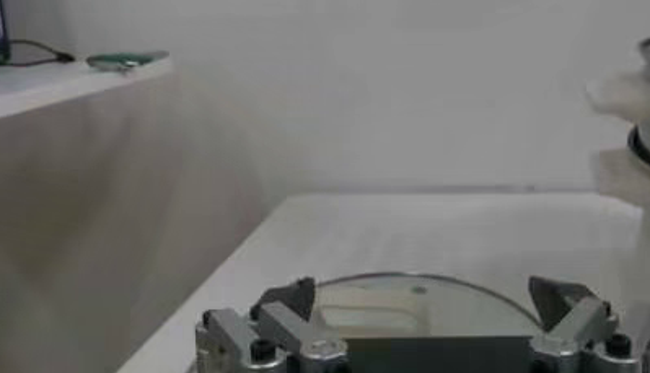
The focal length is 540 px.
(1) How far does the camera sit from the cover near <391, 294>?
A) 383 mm
B) 716 mm
C) 109 mm
D) 205 mm
Solution: A)
(2) If I'm looking through this camera, how far away is pixel <619, 62>?
A) 614 mm
B) 357 mm
Solution: A)
(3) Could you estimate how far pixel <536, 245> is from the camera?
A) 300 mm
B) 163 mm
C) 554 mm
Solution: C)
(4) Distance between pixel <619, 62> and the cover near <391, 294> please
A) 641 mm
B) 451 mm
C) 224 mm
D) 318 mm
Solution: B)
(5) How far is pixel <207, 250> from me, looking through this camera?
A) 899 mm
B) 1456 mm
C) 342 mm
D) 555 mm
Solution: A)
(6) Tell me how much more distant pixel <220, 228> is than pixel <434, 266>.
A) 1028 mm
B) 585 mm
C) 332 mm
D) 1808 mm
Solution: C)
(7) Tell me the distance from the viewpoint to pixel <145, 171>.
A) 1917 mm
B) 408 mm
C) 884 mm
Solution: C)
